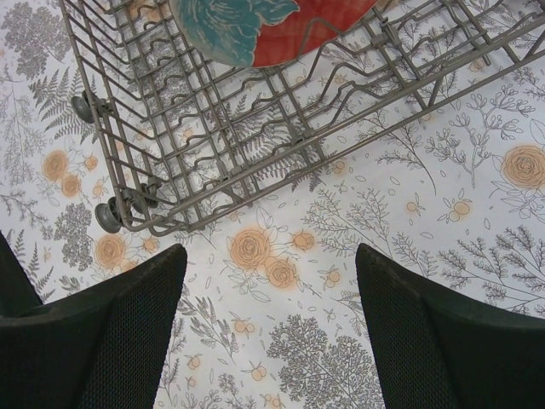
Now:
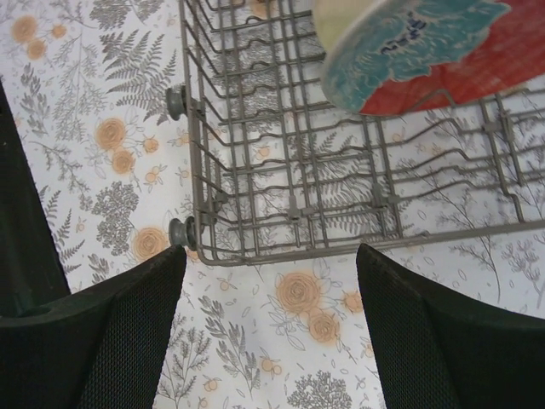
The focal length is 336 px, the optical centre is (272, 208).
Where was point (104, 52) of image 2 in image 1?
[35, 98]
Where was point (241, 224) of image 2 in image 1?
[182, 203]
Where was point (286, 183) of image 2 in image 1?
[212, 153]
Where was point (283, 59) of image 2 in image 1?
[184, 49]
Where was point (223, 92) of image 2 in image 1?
[140, 95]
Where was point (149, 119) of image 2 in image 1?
[85, 141]
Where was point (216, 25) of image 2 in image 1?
[120, 41]
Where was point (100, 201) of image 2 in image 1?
[59, 227]
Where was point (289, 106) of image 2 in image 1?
[199, 86]
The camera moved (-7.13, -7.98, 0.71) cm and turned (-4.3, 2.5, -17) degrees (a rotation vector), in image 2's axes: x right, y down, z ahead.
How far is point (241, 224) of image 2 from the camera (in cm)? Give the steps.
Same point in image 1: (182, 203)
Lens distortion: small
With the camera's turn undone = (182, 203) rotated by (4.3, -2.5, 17) degrees = (175, 149)
Shift in y = 149 - 224 = -75 px
Pixels from centre = 149 - 208 = -59 px
Depth = (focal length * move down - pixels from centre * move ahead) / shift = (336 * (-7.98) - (-59) * 0.71) / (-75) = (-2681.28 - (-41.89)) / (-75) = -2639.39 / (-75) = 35.2 cm
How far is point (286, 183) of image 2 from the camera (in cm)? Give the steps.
Same point in image 1: (212, 153)
Lens distortion: small
With the camera's turn undone = (212, 153) rotated by (4.3, -2.5, 17) degrees = (219, 109)
Shift in y = 109 - 183 = -74 px
Pixels from centre = 109 - 208 = -99 px
Depth = (focal length * move down - pixels from centre * move ahead) / shift = (336 * (-7.98) - (-99) * 0.71) / (-74) = (-2681.28 - (-70.29)) / (-74) = -2610.99 / (-74) = 35.3 cm
